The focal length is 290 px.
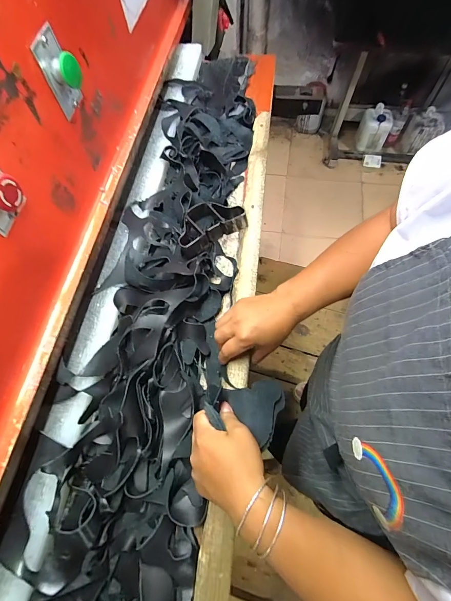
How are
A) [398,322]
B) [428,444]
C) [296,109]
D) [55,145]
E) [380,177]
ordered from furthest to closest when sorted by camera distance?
[380,177]
[296,109]
[55,145]
[398,322]
[428,444]

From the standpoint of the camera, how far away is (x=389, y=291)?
10.24 inches

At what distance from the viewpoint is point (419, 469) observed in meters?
0.195

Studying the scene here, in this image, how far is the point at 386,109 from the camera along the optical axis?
1.879m

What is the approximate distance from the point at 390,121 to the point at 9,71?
2213mm

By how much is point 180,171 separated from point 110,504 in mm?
602

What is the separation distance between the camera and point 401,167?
1.932m

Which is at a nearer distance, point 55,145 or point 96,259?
point 55,145

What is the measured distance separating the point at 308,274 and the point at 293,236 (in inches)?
57.71

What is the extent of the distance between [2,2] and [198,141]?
0.388 metres

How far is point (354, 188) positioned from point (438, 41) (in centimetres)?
74.7

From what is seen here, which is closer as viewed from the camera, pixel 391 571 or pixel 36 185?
pixel 391 571

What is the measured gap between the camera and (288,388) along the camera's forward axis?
1279 millimetres

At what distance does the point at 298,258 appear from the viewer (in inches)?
71.16

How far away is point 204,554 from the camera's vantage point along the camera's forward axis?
0.340 metres

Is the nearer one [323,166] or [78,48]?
[78,48]

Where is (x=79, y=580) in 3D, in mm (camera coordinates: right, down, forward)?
(-180, 345, 360)

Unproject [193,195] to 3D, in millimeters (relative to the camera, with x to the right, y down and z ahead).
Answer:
(-63, -210, 584)

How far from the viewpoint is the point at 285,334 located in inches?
15.75

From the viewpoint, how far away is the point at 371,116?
190.9cm

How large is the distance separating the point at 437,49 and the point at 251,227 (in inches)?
62.35

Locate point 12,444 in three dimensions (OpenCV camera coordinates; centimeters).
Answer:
(-26.6, 18.0, 36.6)

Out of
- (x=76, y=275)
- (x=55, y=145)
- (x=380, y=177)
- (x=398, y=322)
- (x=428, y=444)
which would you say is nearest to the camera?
(x=428, y=444)
